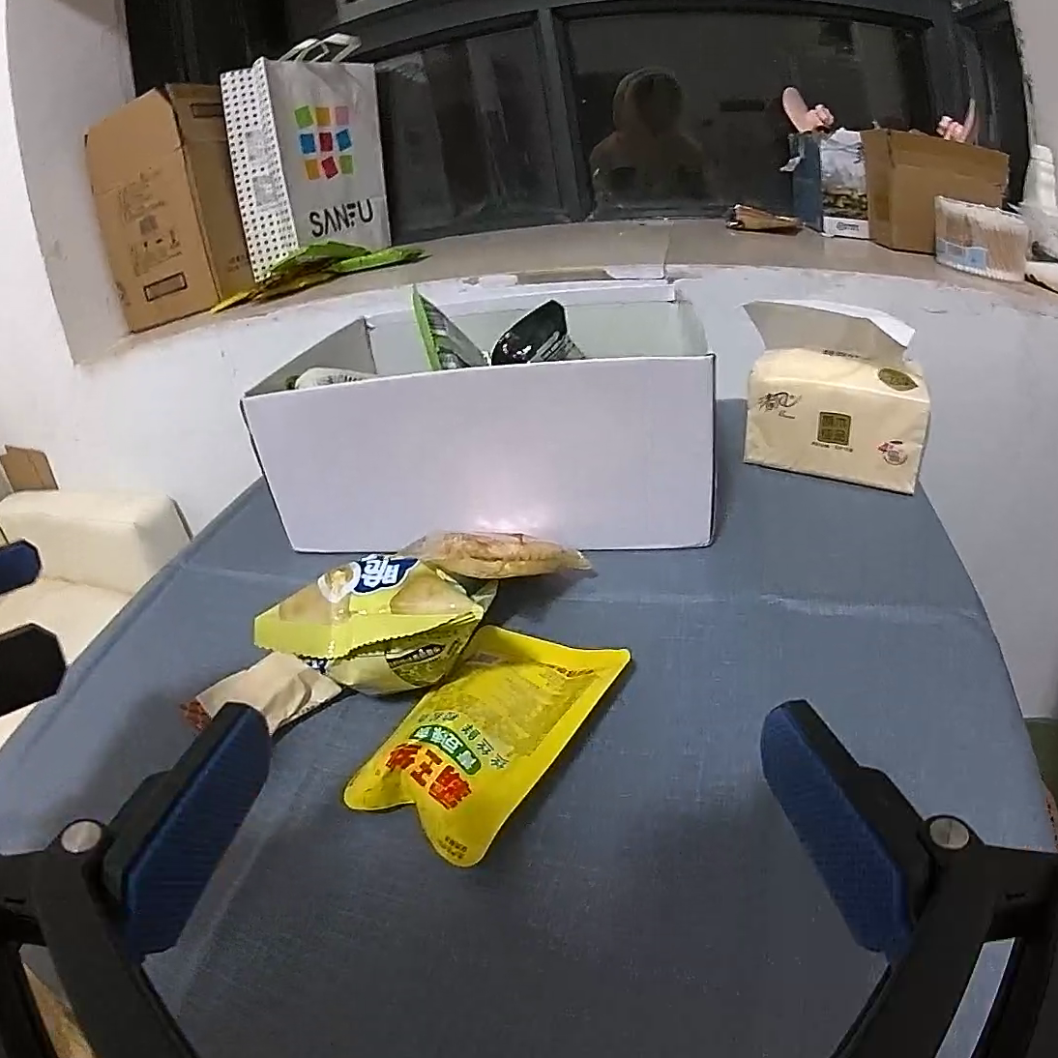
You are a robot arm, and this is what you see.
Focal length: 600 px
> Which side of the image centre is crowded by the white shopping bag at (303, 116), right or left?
left
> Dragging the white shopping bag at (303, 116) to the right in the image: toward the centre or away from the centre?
toward the centre
